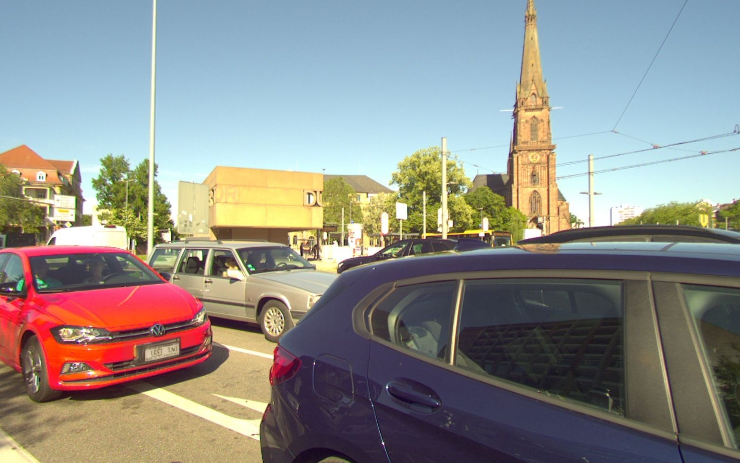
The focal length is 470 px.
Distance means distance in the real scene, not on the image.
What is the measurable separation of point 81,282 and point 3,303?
1158 millimetres

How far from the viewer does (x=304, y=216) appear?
3999cm

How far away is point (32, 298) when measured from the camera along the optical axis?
4.40 metres

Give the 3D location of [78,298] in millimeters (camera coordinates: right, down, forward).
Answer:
(-2834, 633, 4413)

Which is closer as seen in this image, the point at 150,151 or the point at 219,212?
the point at 150,151

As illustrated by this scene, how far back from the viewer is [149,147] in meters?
15.8

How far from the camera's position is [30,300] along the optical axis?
14.5ft

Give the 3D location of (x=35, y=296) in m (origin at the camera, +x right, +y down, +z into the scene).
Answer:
(-3.26, 0.61, 4.39)

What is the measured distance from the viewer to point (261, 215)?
38294 millimetres

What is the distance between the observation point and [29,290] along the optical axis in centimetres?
452

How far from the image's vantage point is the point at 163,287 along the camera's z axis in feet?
17.3

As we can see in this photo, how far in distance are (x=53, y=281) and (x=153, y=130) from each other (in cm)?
1171

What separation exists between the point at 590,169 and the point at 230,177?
26.1 m

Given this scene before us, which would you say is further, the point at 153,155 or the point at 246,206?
the point at 246,206

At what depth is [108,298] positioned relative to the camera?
14.9 ft

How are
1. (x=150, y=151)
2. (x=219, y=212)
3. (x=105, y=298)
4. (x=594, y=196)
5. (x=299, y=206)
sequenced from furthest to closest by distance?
1. (x=299, y=206)
2. (x=219, y=212)
3. (x=594, y=196)
4. (x=150, y=151)
5. (x=105, y=298)

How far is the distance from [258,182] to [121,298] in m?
34.7

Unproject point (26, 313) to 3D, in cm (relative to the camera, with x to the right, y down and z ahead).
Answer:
(-327, 75, 427)

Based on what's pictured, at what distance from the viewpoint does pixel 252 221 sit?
125 feet

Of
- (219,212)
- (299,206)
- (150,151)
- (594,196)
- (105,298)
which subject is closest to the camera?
(105,298)

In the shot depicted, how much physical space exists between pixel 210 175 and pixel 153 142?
82.6 feet

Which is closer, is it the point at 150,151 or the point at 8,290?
the point at 8,290

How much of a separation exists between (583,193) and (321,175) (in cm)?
2050
